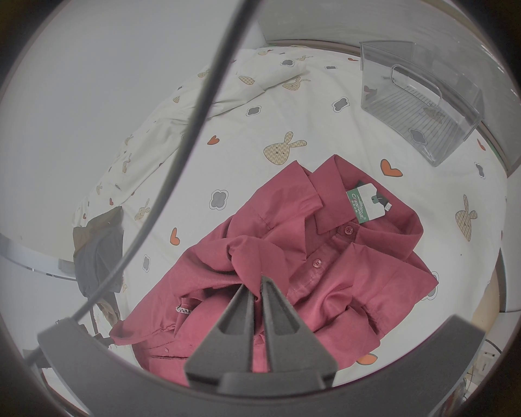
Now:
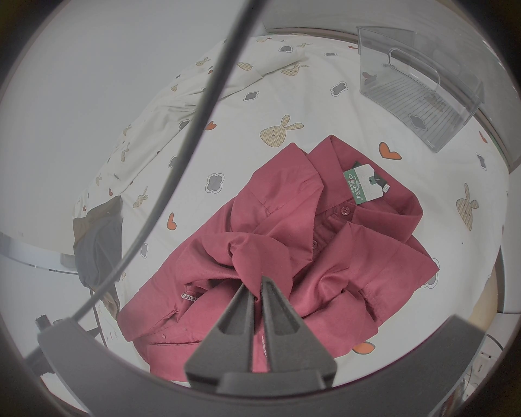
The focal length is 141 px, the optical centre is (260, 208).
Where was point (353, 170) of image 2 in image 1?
[356, 190]
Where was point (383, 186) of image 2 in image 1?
[385, 205]
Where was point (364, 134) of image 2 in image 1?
[366, 152]
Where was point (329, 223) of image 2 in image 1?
[333, 242]
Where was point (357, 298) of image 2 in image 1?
[360, 314]
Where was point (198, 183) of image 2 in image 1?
[201, 198]
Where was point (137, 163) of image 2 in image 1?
[138, 174]
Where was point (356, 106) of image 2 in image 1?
[358, 123]
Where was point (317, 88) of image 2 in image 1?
[319, 103]
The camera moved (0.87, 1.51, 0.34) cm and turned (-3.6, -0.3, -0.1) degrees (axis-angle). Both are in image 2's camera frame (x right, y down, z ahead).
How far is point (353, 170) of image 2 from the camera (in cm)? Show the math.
Same point in image 1: (356, 190)
Lens distortion: too large to triangulate
Depth by eye ≈ 16.9 cm
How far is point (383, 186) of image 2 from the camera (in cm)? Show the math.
Same point in image 1: (385, 205)
Lens distortion: too large to triangulate
Depth by eye ≈ 14.9 cm
